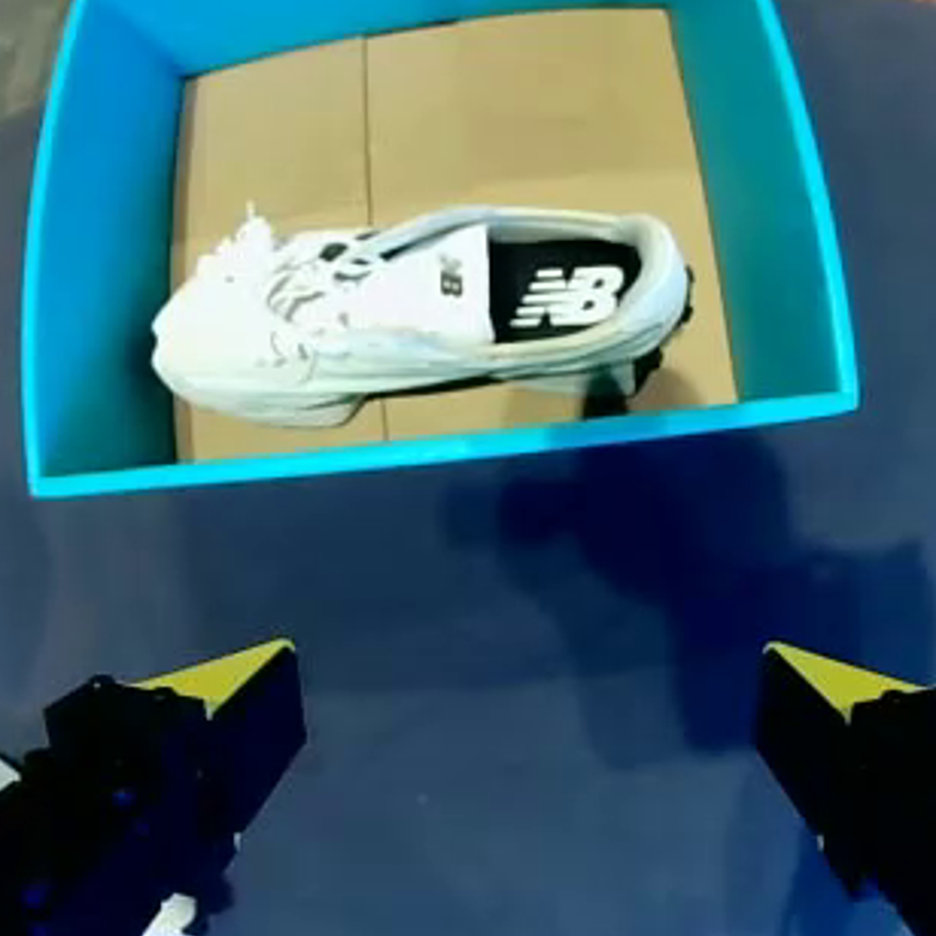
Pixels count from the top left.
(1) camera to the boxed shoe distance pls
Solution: 26.8 centimeters
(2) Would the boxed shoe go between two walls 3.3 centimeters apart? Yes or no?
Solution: no
